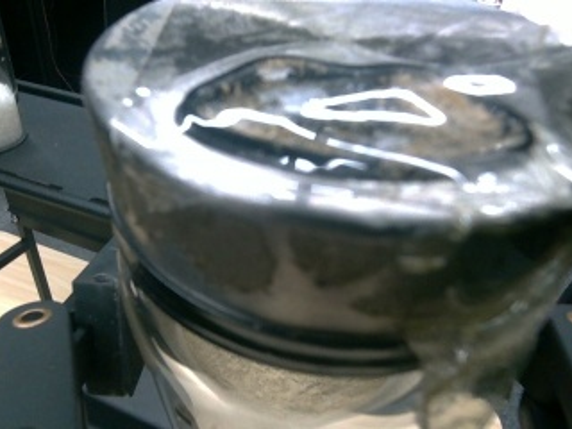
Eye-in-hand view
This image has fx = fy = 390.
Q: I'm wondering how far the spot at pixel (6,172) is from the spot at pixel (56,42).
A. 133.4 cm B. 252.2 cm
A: A. 133.4 cm
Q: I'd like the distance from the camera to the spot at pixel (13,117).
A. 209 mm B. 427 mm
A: A. 209 mm
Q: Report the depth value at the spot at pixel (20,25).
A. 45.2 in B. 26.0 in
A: A. 45.2 in
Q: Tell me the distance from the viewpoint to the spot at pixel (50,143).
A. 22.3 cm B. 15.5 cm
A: A. 22.3 cm
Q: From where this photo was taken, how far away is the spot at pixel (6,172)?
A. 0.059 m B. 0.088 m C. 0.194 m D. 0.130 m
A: C. 0.194 m
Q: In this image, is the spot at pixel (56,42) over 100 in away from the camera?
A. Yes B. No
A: B. No
